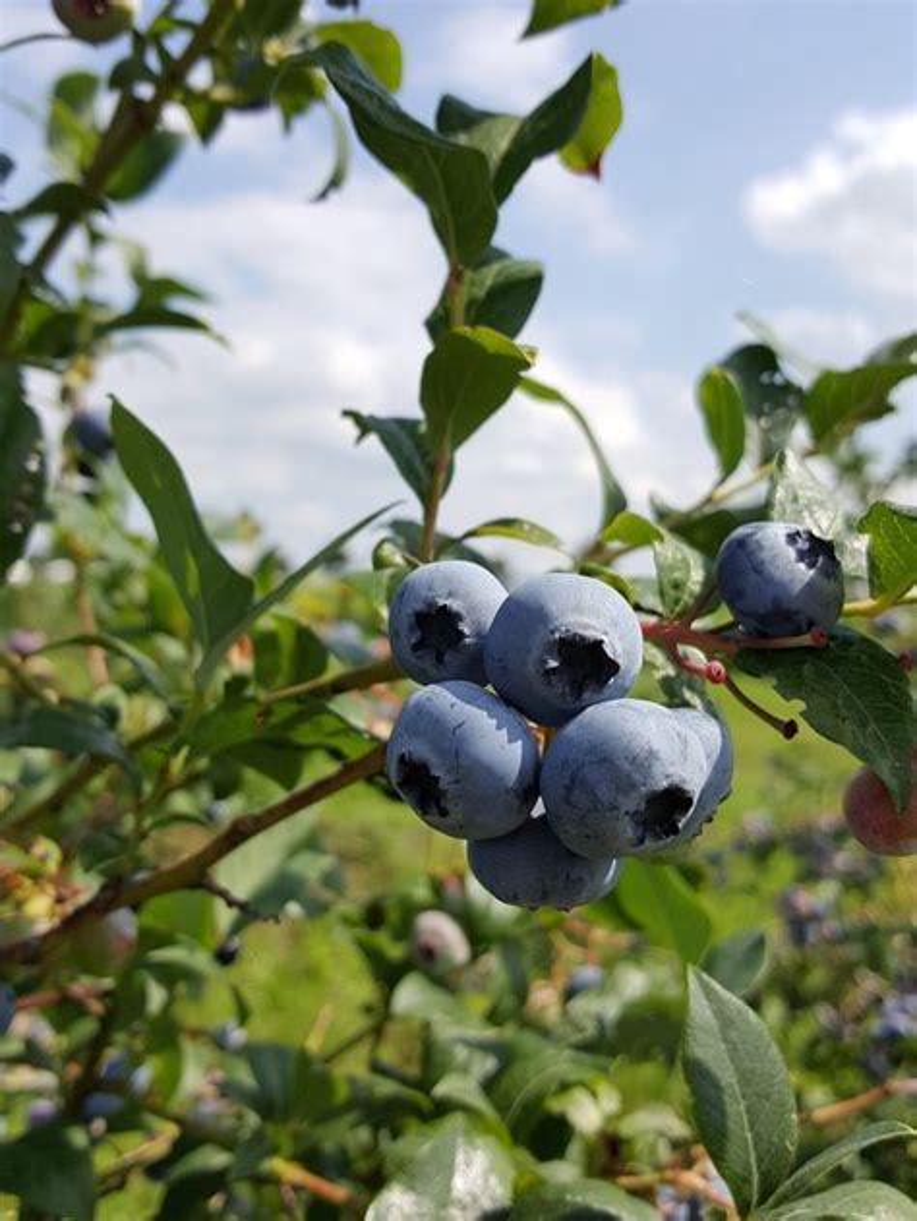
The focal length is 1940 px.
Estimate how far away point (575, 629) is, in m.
0.182
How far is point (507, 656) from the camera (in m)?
0.185
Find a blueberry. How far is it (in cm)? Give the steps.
Pixel: (463, 761)
Edge pixels: (411, 697), (517, 825)
Size in the image = sqrt((517 - 411)**2 + (825 - 697)**2) = 166 px
Actual size ~ 1.6 cm
Depth = focal length * actual size / size in the image = 1940 * 1.6 / 166 = 18.7 cm
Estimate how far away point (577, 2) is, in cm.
26.9
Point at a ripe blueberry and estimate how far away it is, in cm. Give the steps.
Pixel: (623, 780)
Edge pixels: (552, 827), (695, 734)
Size in the image = sqrt((695 - 552)**2 + (827 - 734)**2) = 171 px
Actual size ~ 1.6 cm
Depth = focal length * actual size / size in the image = 1940 * 1.6 / 171 = 18.2 cm
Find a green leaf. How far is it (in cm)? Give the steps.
Pixel: (182, 533)
Edge pixels: (117, 399), (233, 637)
Size in the image = sqrt((233 - 117)**2 + (637 - 399)**2) = 265 px
Actual size ~ 3.1 cm
Depth = focal length * actual size / size in the image = 1940 * 3.1 / 265 = 22.7 cm
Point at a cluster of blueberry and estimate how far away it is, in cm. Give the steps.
Pixel: (581, 713)
Edge pixels: (407, 802), (840, 569)
Size in the image = sqrt((840 - 407)**2 + (802 - 569)**2) = 492 px
Actual size ~ 4.7 cm
Depth = focal length * actual size / size in the image = 1940 * 4.7 / 492 = 18.5 cm
